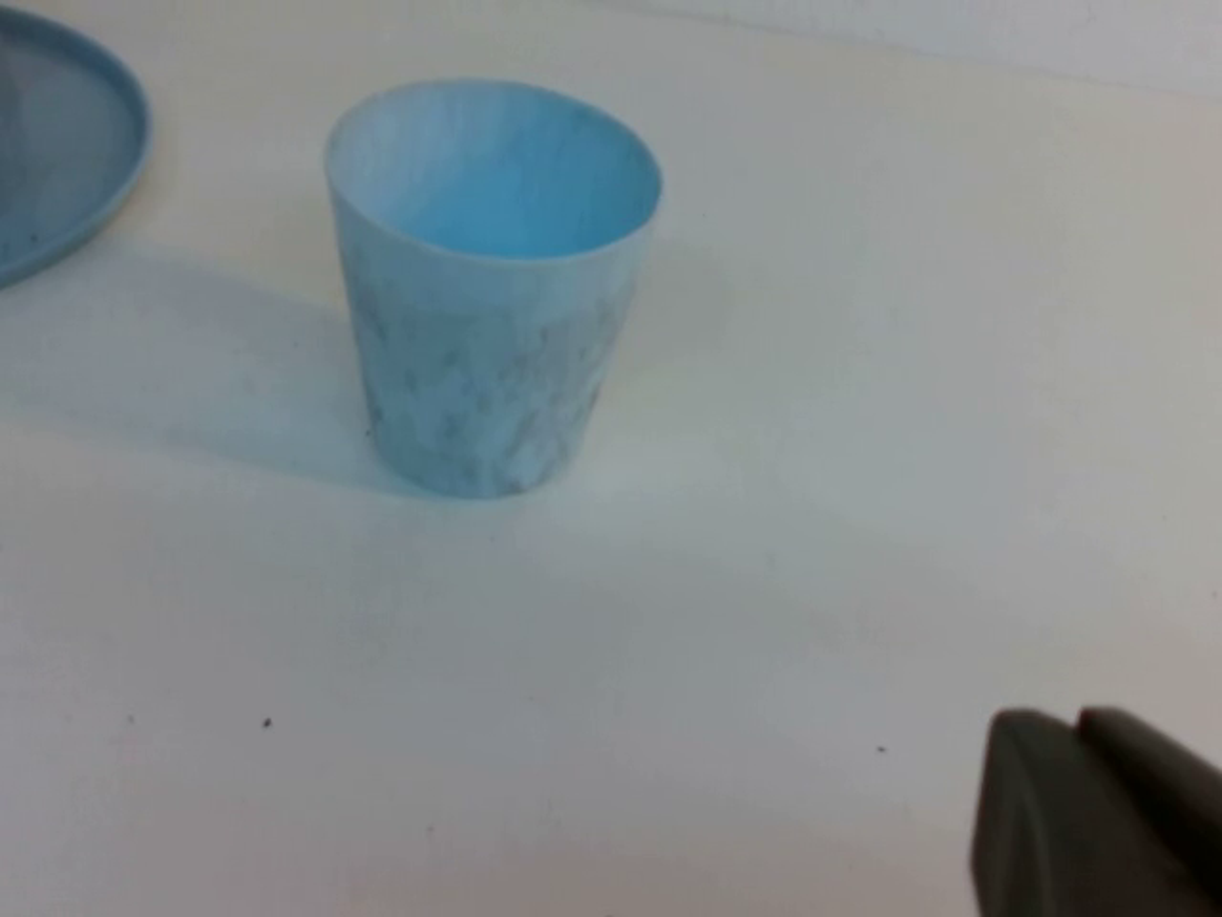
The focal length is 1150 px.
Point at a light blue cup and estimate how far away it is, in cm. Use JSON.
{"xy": [491, 281], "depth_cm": 23.6}
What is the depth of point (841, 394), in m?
0.348
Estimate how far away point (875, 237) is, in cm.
40.3
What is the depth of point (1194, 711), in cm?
28.9
